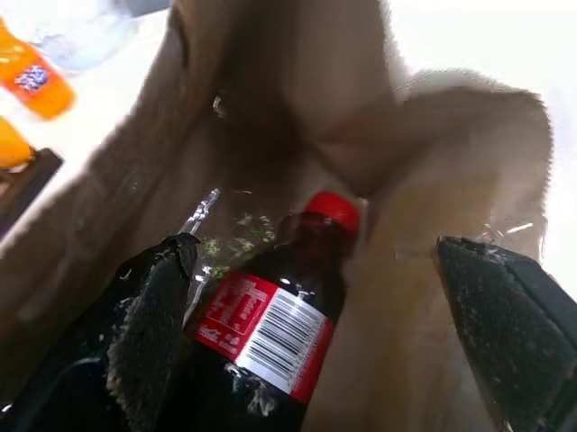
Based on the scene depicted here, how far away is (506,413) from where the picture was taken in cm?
7.0

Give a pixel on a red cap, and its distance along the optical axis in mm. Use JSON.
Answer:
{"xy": [331, 211], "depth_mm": 141}

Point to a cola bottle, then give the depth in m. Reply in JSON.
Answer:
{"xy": [271, 334], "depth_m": 0.110}

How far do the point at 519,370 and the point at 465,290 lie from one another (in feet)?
0.073

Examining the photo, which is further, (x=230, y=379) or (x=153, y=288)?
(x=230, y=379)

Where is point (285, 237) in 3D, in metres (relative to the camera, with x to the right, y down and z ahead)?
(-0.001, 0.007, 0.139)

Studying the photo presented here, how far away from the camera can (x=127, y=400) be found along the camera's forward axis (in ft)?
0.200

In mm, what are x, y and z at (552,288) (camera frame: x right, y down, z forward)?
(50, 13, 66)

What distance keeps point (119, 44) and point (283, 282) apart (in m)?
0.586

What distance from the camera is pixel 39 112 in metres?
0.488

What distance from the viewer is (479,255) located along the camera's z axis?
82mm

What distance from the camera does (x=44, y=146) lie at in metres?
0.463

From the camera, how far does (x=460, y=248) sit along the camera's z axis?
0.089m

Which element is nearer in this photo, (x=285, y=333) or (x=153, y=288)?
(x=153, y=288)

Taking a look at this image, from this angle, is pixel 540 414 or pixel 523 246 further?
pixel 523 246

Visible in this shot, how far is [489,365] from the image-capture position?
2.94 inches

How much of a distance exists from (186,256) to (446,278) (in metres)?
0.070

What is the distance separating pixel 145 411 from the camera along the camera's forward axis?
0.218ft

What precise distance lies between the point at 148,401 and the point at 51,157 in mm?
418
